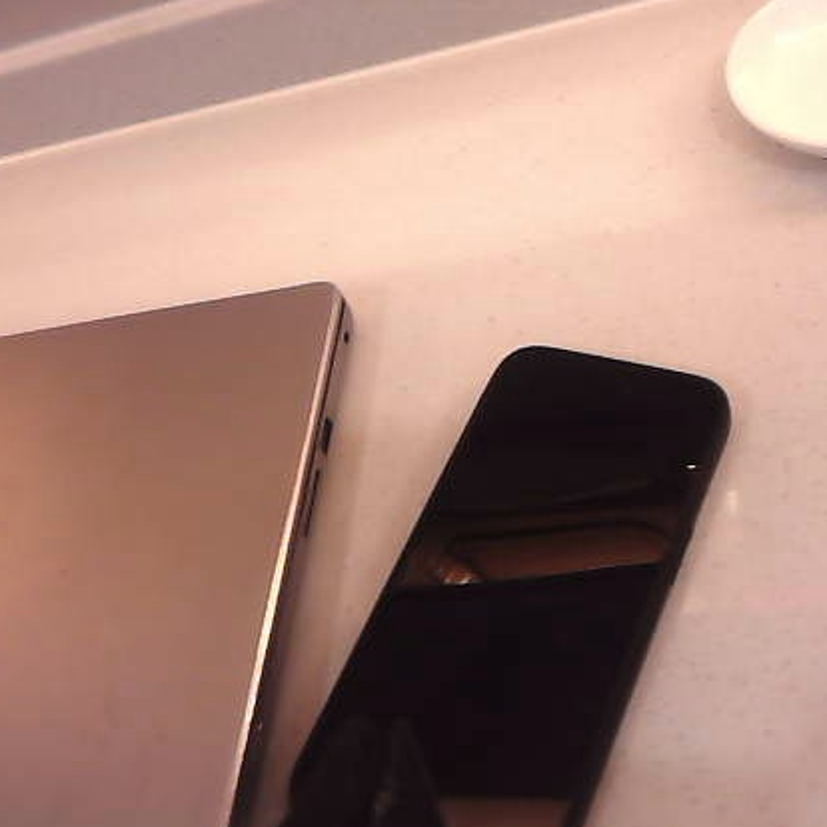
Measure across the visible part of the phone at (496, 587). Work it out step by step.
Physical span ≈ 7.9 cm
Opposite edges: (408, 543), (642, 660)
Span in pixels = √((642 − 408)² + (660 − 543)²) = 262 px
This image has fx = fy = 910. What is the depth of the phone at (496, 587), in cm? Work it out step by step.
Depth = focal length × physical span ÷ span in pixels = 910 × 7.9 ÷ 262 = 27.4 cm
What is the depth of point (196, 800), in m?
0.25
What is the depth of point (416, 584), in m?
0.27
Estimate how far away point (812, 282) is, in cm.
30.2
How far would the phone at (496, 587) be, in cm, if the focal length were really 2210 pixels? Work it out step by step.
Depth = focal length × physical span ÷ span in pixels = 2210 × 7.9 ÷ 262 = 66.6 cm
